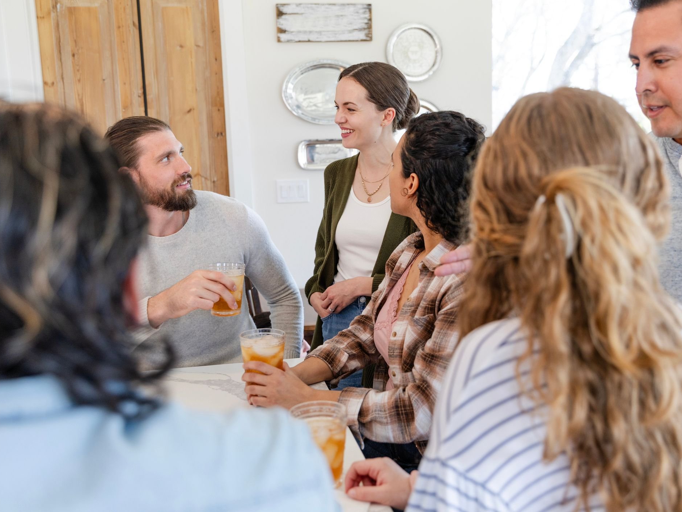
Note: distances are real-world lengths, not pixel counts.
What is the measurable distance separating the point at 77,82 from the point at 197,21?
723 millimetres

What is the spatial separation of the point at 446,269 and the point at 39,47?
118 inches

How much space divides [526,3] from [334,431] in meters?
3.61

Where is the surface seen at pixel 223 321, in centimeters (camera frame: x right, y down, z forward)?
(-37, 20, 193)

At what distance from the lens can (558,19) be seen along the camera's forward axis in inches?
154

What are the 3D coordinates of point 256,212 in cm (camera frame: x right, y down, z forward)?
(-48, -25, 349)

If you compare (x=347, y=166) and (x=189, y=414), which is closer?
(x=189, y=414)

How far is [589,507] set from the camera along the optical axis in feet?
2.29

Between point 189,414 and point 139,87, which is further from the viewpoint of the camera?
point 139,87

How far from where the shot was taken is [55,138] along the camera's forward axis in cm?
51

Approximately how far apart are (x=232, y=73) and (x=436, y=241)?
6.99 feet

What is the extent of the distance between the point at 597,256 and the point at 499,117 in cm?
356

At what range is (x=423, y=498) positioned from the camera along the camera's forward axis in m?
0.73

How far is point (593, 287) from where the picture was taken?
0.66 meters

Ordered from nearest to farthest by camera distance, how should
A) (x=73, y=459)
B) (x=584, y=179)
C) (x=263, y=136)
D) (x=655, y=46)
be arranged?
(x=73, y=459), (x=584, y=179), (x=655, y=46), (x=263, y=136)

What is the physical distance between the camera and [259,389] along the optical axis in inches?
54.2

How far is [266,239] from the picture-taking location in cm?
212

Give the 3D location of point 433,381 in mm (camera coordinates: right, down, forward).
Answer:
(192, 259, 1273)

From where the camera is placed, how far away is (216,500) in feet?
1.72

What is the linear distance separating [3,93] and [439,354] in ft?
3.03

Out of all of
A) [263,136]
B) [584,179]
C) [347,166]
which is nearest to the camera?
[584,179]

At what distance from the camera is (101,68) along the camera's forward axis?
3.34m

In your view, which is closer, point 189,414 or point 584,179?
point 189,414
